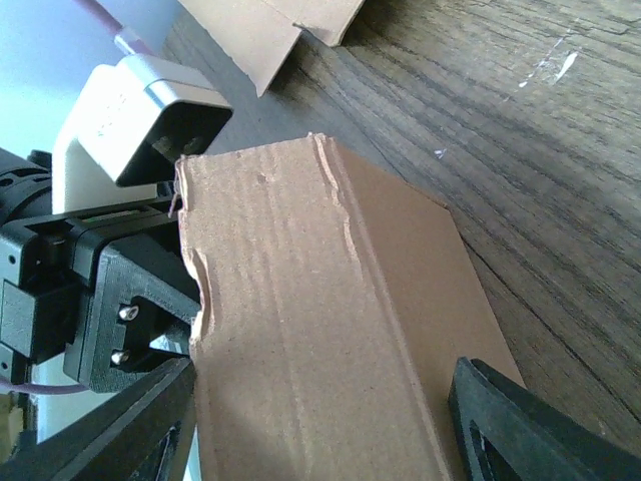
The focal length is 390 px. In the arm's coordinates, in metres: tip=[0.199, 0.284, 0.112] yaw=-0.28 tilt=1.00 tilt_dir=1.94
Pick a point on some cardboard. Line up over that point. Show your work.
Cardboard: at (346, 305)
Going straight down, the gripper lands at: (325, 381)
Gap right in the picture ≈ 0.007 m
Gap up in the picture ≈ 0.018 m
Picture right, in the arm's axes = (cos(yaw), sin(yaw)) = (cos(-0.28), sin(-0.28)) = (0.961, -0.276)
Picture up, in the arm's axes = (-sin(yaw), cos(yaw)) = (0.276, 0.961)
Move = gap right × picture right + gap up × picture up = 0.007 × (0.961, -0.276) + 0.018 × (0.276, 0.961) = (0.012, 0.015) m
New position = tip + move = (0.199, 0.284) + (0.012, 0.015) = (0.211, 0.299) m
Distance to move = √(0.012² + 0.015²) = 0.019 m
Lined up to begin with (within 0.02 m)? 0.019 < 0.02, so yes
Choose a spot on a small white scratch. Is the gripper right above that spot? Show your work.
Small white scratch: at (573, 55)
Going straight down, the gripper lands at: (325, 381)
Gap right in the picture ≈ 0.053 m
Gap up in the picture ≈ 0.129 m
Picture right, in the arm's axes = (cos(yaw), sin(yaw)) = (cos(-0.28), sin(-0.28)) = (0.961, -0.276)
Picture up, in the arm's axes = (-sin(yaw), cos(yaw)) = (0.276, 0.961)
Move = gap right × picture right + gap up × picture up = 0.053 × (0.961, -0.276) + 0.129 × (0.276, 0.961) = (0.087, 0.109) m
New position = tip + move = (0.199, 0.284) + (0.087, 0.109) = (0.286, 0.393) m
Distance to move = √(0.087² + 0.109²) = 0.139 m
Lined up (within 0.02 m)? 0.139 ≥ 0.02, so no
